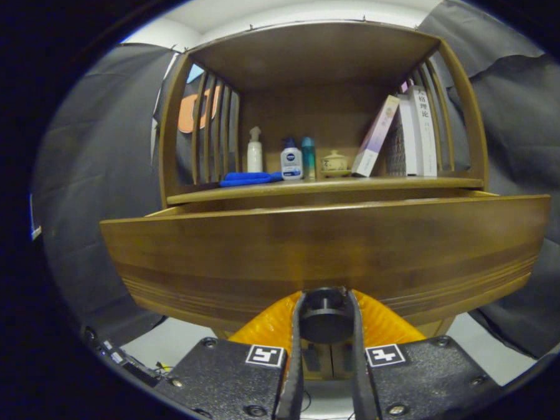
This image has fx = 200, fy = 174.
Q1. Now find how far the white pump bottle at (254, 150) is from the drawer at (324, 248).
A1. around 51.0cm

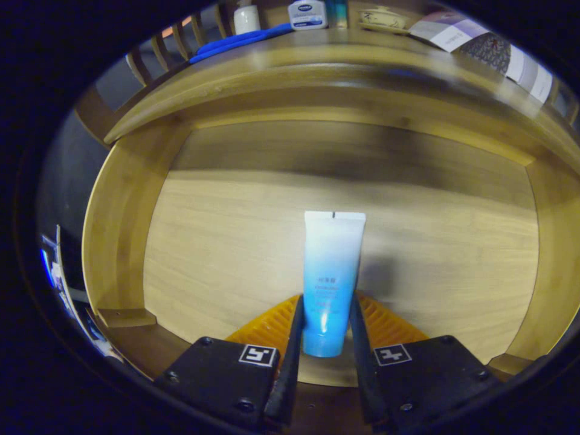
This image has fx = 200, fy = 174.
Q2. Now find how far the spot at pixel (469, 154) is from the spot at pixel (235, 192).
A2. around 26.2cm

